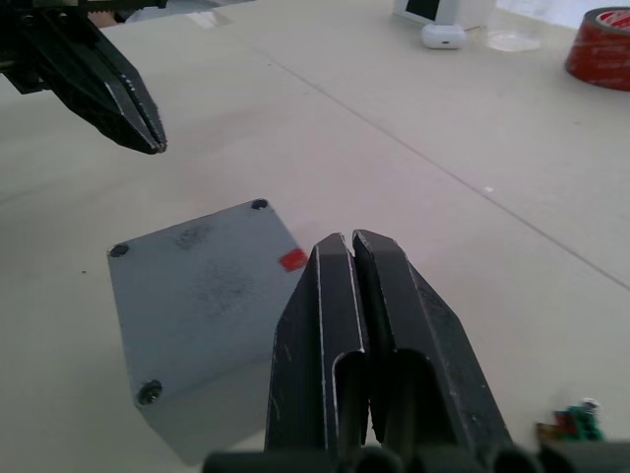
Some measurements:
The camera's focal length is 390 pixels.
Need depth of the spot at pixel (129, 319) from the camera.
13.3 centimeters
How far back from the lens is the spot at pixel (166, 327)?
13.1 centimeters
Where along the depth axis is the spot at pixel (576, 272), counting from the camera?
23.0 centimeters
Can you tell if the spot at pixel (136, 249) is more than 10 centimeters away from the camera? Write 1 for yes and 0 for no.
1
